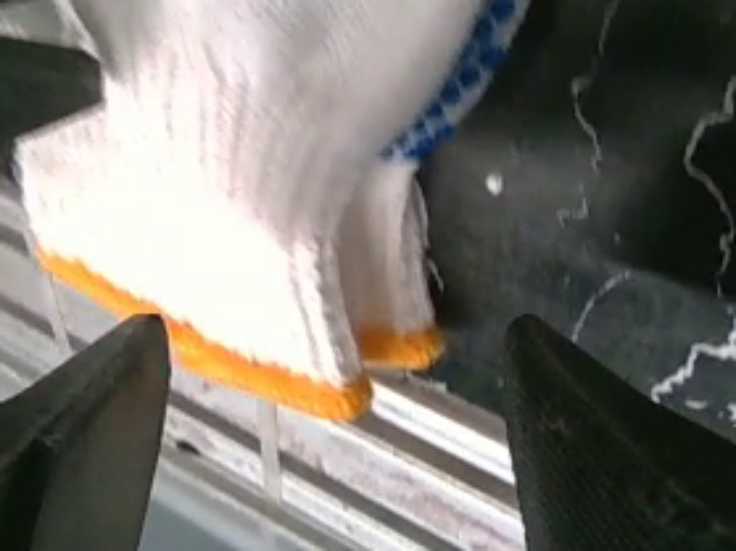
- Depth reading at the spot at 9,528 in centimeters?
= 8.1
- Depth reading at the spot at 631,127 in centimeters?
= 14.4
- Depth reading at the spot at 407,6 in centimeters?
= 13.1
- Depth reading at the spot at 378,359 in centimeters?
= 18.2
- Depth reading at the spot at 75,523 in centimeters?
= 9.9
- Depth reading at the spot at 528,270 in centimeters?
= 17.1
